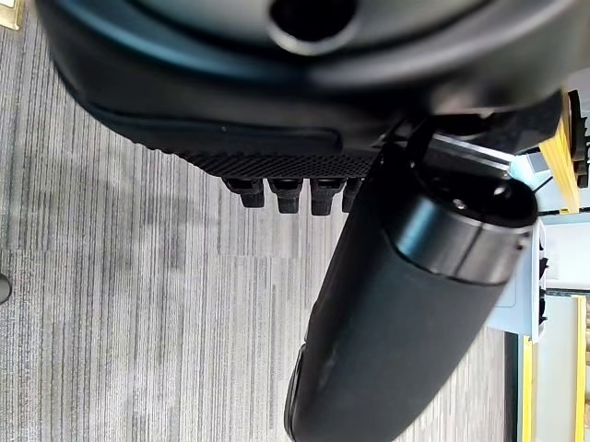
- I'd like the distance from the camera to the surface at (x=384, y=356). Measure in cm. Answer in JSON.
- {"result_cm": 7.2}
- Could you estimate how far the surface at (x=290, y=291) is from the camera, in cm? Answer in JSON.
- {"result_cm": 92.7}
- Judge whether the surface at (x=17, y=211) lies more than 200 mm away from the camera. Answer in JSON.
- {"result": true}
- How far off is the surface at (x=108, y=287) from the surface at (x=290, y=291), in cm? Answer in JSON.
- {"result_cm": 50.1}
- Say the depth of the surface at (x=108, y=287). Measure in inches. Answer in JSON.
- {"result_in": 22.8}
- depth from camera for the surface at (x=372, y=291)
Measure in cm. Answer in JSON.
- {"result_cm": 6.5}
